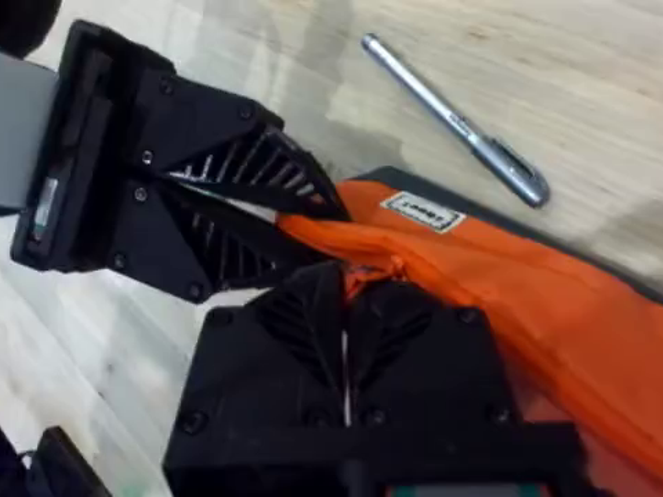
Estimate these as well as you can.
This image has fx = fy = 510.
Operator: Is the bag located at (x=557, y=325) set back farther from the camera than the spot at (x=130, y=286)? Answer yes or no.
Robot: no
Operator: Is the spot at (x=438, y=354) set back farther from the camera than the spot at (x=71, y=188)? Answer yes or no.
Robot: no
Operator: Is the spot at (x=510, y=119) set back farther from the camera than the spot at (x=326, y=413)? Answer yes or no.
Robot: yes
